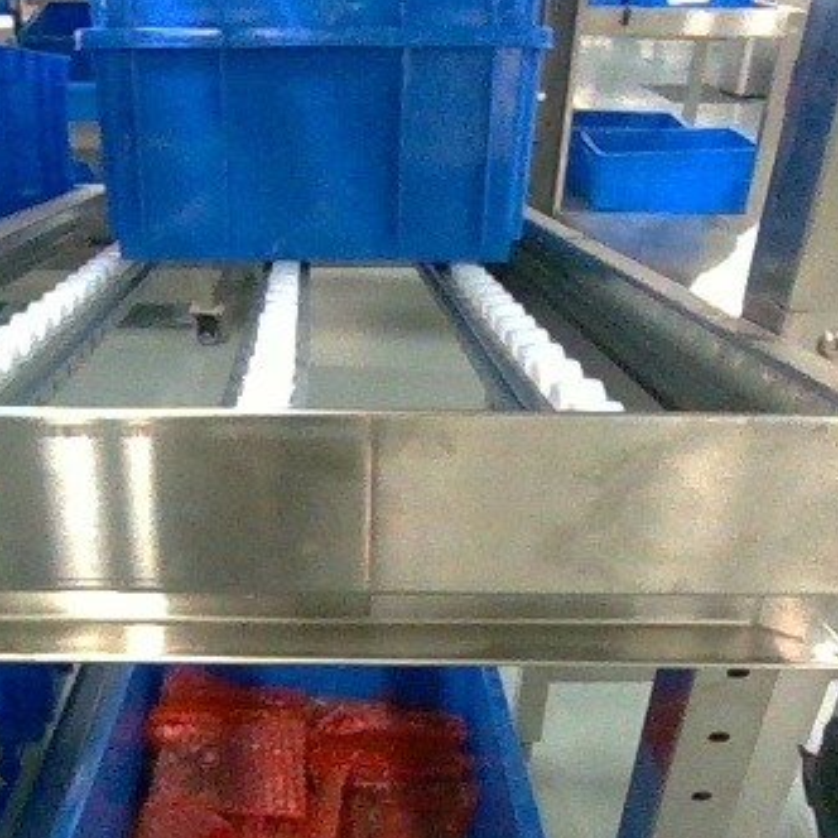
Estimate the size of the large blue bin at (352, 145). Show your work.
True span: about 32.5 cm
Endpoints: (105, 147), (529, 144)
Span in the image = sqrt((529 - 105)^2 + (147 - 144)^2) = 424 px
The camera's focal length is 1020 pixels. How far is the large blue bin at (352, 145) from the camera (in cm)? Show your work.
Distance = focal length * true span / span in the image = 1020 * 32.5 / 424 = 78.2 cm
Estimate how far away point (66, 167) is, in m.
1.138
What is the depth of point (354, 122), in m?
0.764
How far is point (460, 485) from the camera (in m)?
0.347
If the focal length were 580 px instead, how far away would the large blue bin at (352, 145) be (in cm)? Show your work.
Distance = focal length * true span / span in the image = 580 * 32.5 / 424 = 44.5 cm
